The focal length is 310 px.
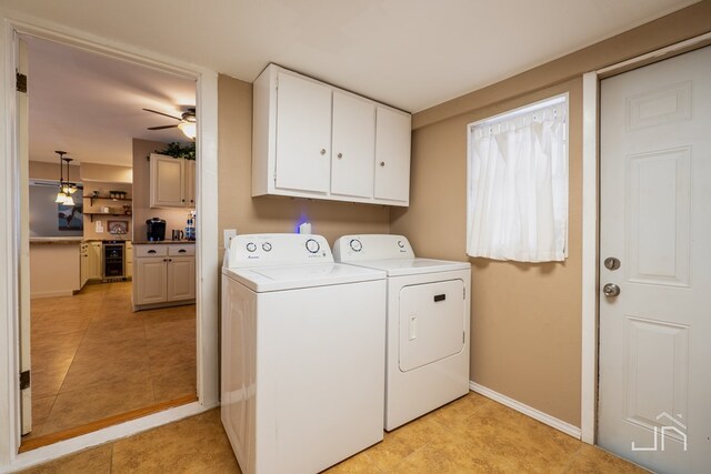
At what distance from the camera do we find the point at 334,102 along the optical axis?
7.08ft

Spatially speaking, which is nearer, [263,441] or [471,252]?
[263,441]

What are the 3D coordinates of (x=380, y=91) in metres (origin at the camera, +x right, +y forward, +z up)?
(0.19, 2.29, 1.09)

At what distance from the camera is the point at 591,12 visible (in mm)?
1466

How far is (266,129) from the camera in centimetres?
194

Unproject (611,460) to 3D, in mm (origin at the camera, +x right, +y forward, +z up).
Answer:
(1353, 1615, -1180)

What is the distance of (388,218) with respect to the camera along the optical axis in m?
3.04

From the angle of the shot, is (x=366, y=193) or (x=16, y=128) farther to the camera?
(x=366, y=193)

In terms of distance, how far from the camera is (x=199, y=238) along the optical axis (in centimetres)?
199

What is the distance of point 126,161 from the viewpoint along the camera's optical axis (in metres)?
6.05

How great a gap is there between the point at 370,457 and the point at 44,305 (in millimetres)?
5413

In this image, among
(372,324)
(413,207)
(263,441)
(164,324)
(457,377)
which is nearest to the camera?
(263,441)

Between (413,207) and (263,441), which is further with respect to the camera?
(413,207)

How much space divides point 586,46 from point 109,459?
3.38 m

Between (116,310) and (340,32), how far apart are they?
485 centimetres

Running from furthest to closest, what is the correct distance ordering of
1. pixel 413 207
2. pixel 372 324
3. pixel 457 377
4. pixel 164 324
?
pixel 164 324
pixel 413 207
pixel 457 377
pixel 372 324

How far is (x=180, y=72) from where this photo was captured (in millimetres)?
1932

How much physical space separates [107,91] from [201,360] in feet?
8.98

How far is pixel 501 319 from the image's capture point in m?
2.18

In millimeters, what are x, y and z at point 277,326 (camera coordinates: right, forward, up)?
(-346, 1352, -398)

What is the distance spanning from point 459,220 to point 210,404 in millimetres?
2216

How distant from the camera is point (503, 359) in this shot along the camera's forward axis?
2.16 meters

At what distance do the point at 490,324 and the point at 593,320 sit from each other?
0.65m
